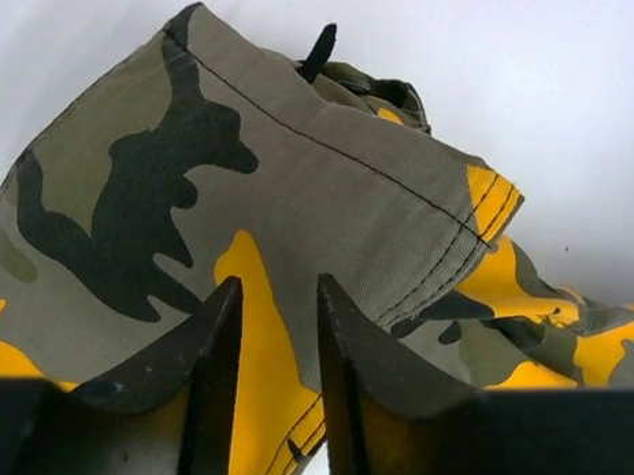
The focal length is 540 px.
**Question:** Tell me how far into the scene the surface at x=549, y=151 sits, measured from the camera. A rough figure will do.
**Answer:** 16 in

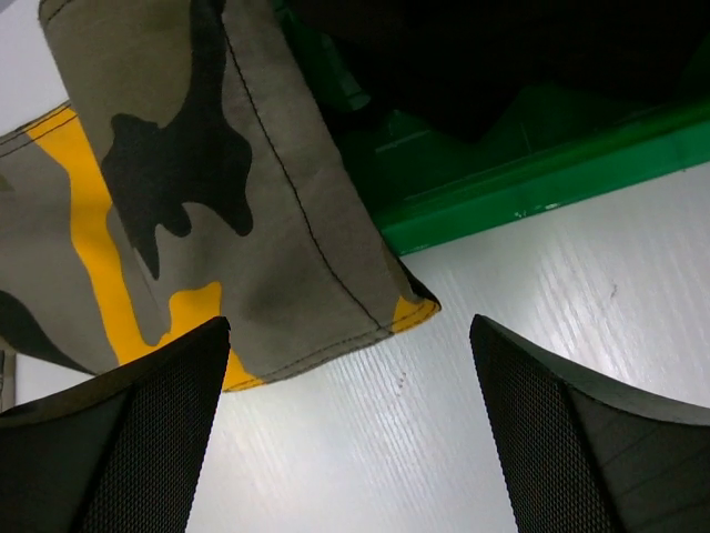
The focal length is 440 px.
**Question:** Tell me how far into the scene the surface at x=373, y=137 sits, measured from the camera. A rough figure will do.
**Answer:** 8 in

